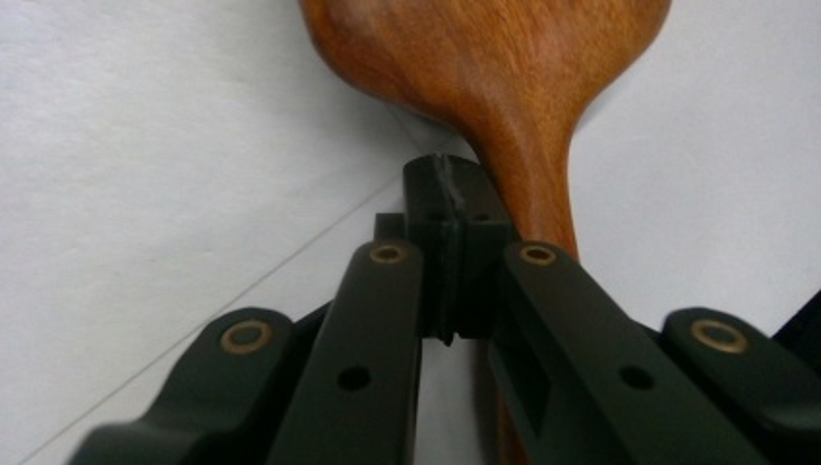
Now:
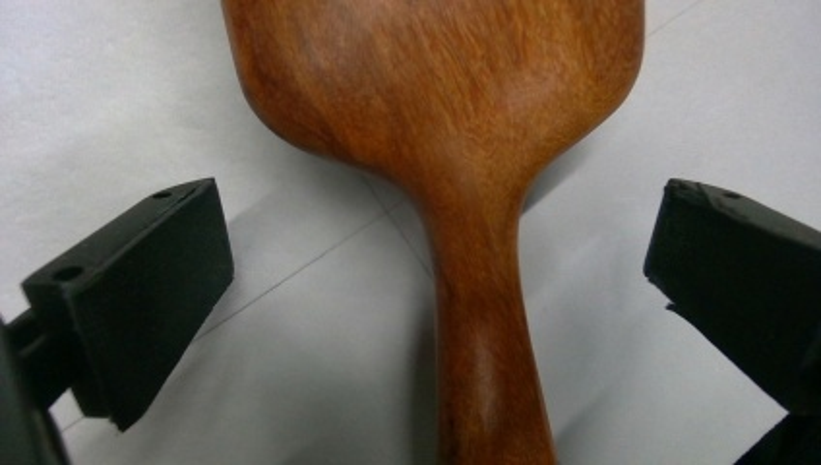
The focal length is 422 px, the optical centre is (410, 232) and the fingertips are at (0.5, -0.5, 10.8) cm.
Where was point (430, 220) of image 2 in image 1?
[492, 155]
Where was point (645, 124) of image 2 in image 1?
[660, 67]
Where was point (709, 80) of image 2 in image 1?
[718, 21]
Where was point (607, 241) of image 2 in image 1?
[626, 177]
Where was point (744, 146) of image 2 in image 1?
[749, 84]
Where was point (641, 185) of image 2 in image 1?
[656, 124]
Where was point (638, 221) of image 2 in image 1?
[653, 158]
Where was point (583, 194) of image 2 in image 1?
[605, 135]
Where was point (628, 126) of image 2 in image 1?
[645, 69]
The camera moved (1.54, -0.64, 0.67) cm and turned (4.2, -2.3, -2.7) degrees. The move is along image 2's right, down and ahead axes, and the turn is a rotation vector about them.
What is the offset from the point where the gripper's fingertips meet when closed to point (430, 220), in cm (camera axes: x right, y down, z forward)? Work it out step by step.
Match in image 1: (492, 155)
Lens distortion: small
With the camera's turn undone = (492, 155) rotated by (-4.2, 2.3, 2.7) degrees = (512, 190)
Disparity in x = 512 - 430 = 82 px
Pixels from centre = 512 - 410 = 102 px
Depth = (focal length * move right - pixels from centre * move ahead) / disparity = (422 * 1.54 - 102 * 0.67) / 82 = (649.88 - 68.34) / 82 = 581.54 / 82 = 7.1 cm
Right of the camera = (x - centre x) * depth / focal length = (430 - 410) * 7.1 / 422 = 0.3 cm
Down from the camera = (y - centre y) * depth / focal length = (220 - 232) * 7.1 / 422 = -0.2 cm
From the fingertips = (right, down, depth) - fingertips = (0.3, -0.2, 7.1) - (0.5, -0.5, 10.8) = (-0.2, 0.3, -3.7) cm
Would closing now pinch that exact spot? maybe
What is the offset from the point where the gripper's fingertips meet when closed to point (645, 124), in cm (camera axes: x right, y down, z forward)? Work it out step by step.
Match in image 1: (660, 67)
Lens distortion: small
With the camera's turn undone = (660, 67) rotated by (-4.2, 2.3, 2.7) degrees = (684, 110)
Disparity in x = 684 - 645 = 39 px
Pixels from centre = 684 - 410 = 274 px
Depth = (focal length * move right - pixels from centre * move ahead) / disparity = (422 * 1.54 - 274 * 0.67) / 39 = (649.88 - 183.58) / 39 = 466.3 / 39 = 12.0 cm
Right of the camera = (x - centre x) * depth / focal length = (645 - 410) * 12.0 / 422 = 6.7 cm
Down from the camera = (y - centre y) * depth / focal length = (124 - 232) * 12.0 / 422 = -3.1 cm
From the fingertips = (right, down, depth) - fingertips = (6.7, -3.1, 12.0) - (0.5, -0.5, 10.8) = (6.2, -2.6, 1.2) cm
Would closing now pinch that exact spot? no
